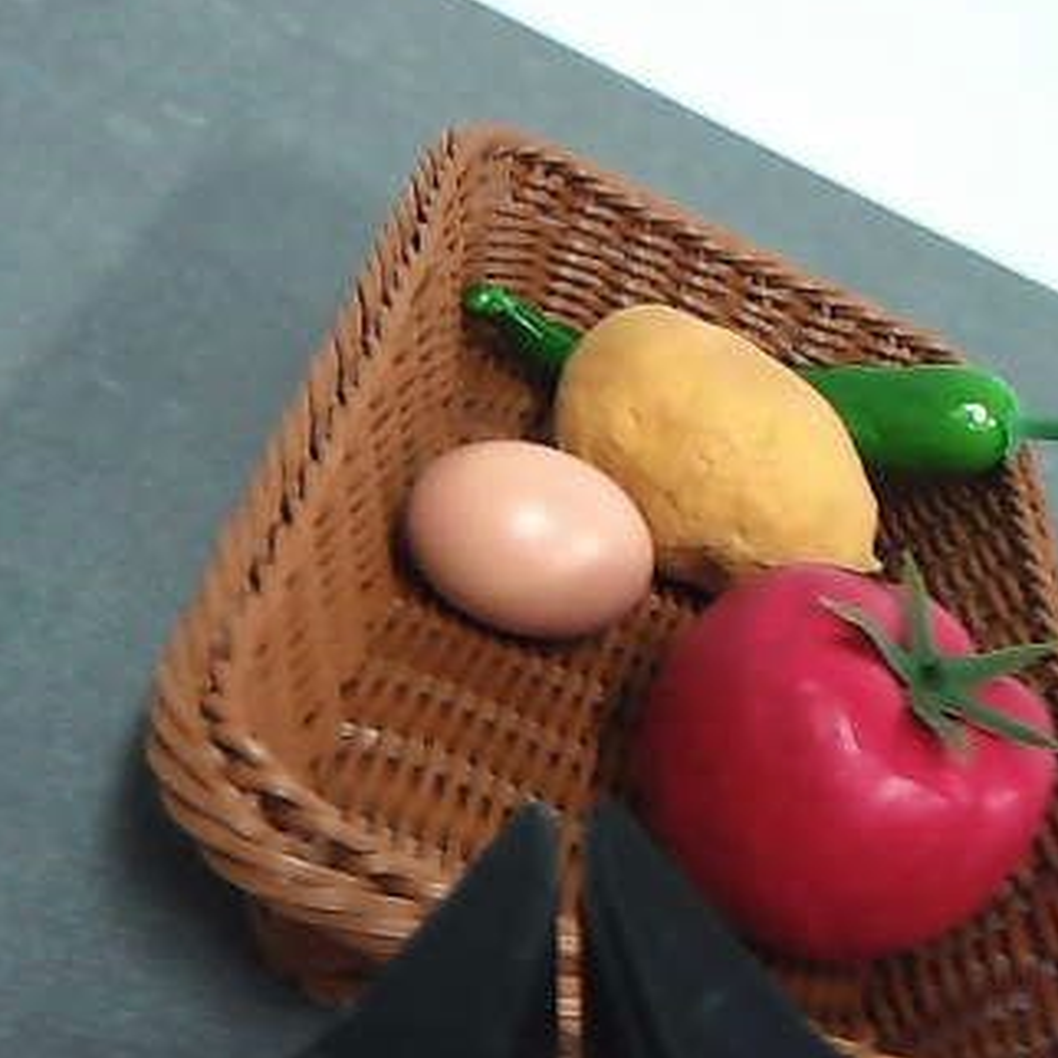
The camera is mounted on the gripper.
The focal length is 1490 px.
Q: the pale egg-shaped fruit at pixel (x=524, y=540), width
Reply in plain English.
A: About 4.2 cm, judging by the image.
Q: The glossy red tomato is how far from the camera? Reply in plain English.
A: About 27.4 cm from the camera.
Q: Tell me how far into the scene the pale egg-shaped fruit at pixel (x=524, y=540) sits, measured from the camera. Reply in plain English.
A: About 32.7 cm from the camera.
Q: Please tell me the depth of the brown wicker basket as seen from the camera. Reply in plain English.
A: Roughly 28.4 cm from the viewpoint.
Q: Which sits further from the lens, the yellow-orange lumpy fruit at pixel (x=717, y=438) or the green pepper? Reply in plain English.
A: That's the green pepper.
